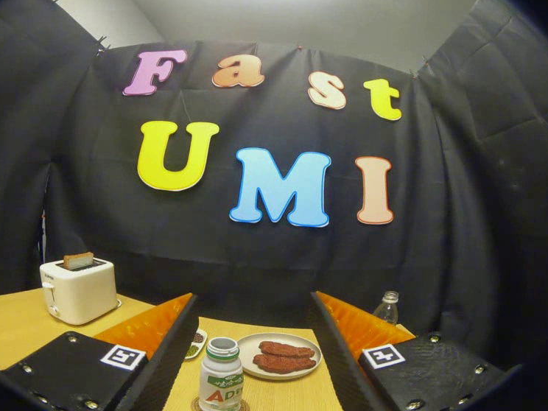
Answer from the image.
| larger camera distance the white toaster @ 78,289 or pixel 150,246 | pixel 150,246 |
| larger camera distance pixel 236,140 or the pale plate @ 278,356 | pixel 236,140 |
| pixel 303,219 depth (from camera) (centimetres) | 78.0 |
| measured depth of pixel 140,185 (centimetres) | 75.8 |
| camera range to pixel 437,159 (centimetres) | 79.8 |
